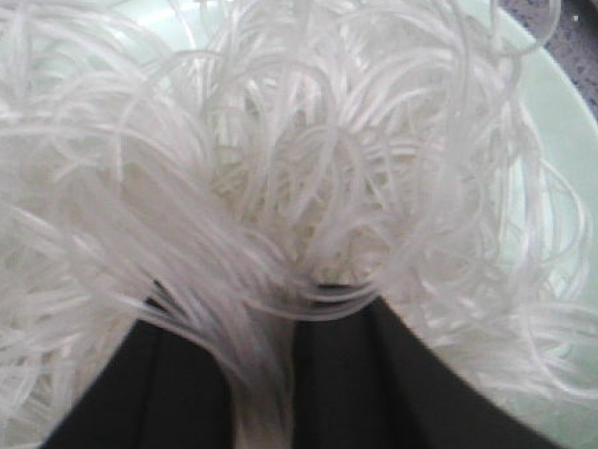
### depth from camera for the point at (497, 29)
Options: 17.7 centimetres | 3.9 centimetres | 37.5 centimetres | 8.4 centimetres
17.7 centimetres

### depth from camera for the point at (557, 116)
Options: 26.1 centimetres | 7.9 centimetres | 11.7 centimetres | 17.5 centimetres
17.5 centimetres

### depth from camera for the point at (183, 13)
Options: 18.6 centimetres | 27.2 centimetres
18.6 centimetres

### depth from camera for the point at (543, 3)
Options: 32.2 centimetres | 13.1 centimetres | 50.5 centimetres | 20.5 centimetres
20.5 centimetres

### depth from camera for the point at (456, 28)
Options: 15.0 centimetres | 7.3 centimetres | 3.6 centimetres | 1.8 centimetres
15.0 centimetres

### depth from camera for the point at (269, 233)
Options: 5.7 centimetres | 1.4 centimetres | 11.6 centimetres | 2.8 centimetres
11.6 centimetres

